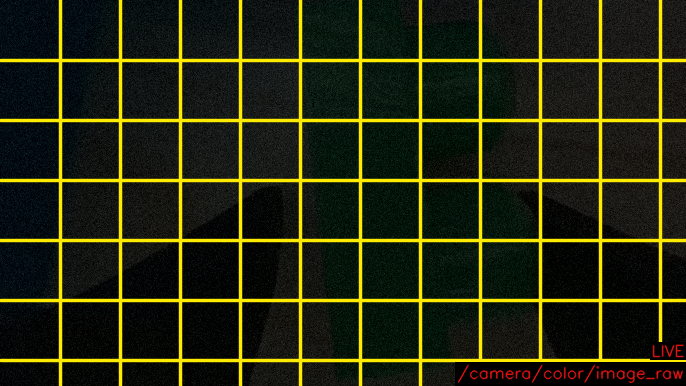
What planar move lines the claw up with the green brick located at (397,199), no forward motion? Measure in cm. Left 0.3 centimetres; up 1.6 centimetres.
